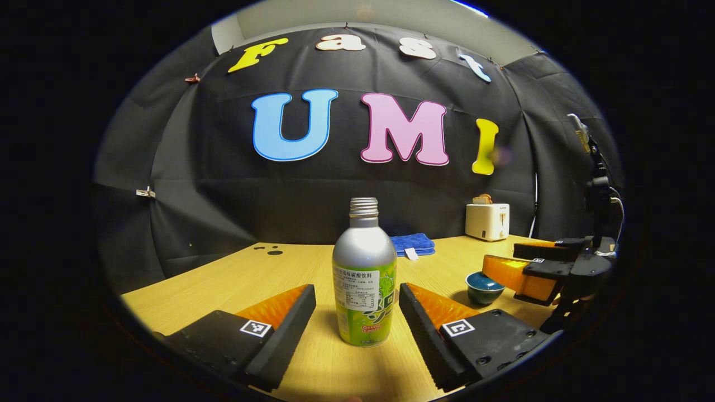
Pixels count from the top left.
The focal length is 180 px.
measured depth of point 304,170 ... 59.1 centimeters
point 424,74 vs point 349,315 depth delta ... 40.9 centimeters
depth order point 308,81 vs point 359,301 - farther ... Point 308,81
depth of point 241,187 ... 57.1 centimeters
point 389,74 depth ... 54.5 centimeters
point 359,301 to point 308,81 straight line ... 76.7 centimeters
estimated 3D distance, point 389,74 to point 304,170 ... 57.2 centimeters
